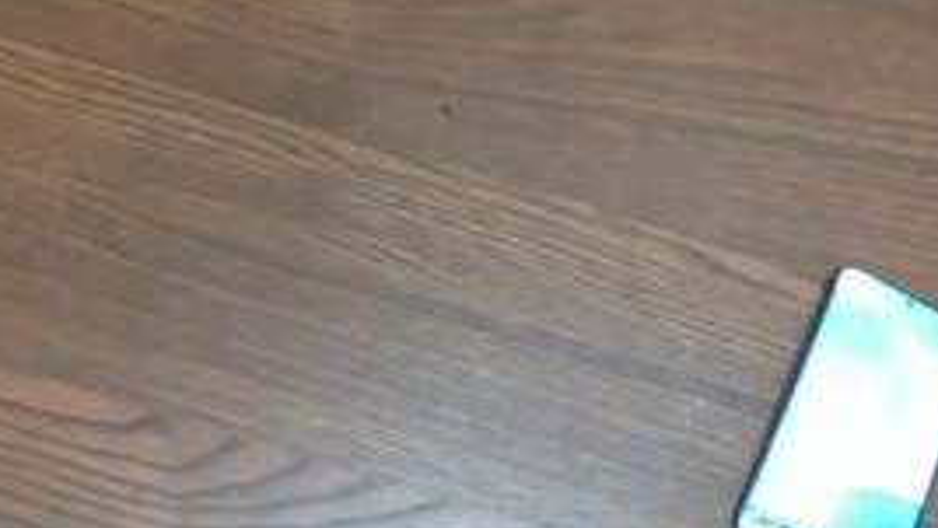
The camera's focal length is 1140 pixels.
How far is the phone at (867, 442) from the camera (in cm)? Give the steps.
True size: about 7.6 cm
Endpoints: (783, 409), (935, 470)
Apparent size = sqrt((935 - 783)^2 + (470 - 409)^2) = 164 px
Distance from the camera = focal length * true size / apparent size = 1140 * 7.6 / 164 = 52.8 cm
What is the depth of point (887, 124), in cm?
62.2
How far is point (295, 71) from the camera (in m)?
0.591
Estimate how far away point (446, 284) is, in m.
0.549
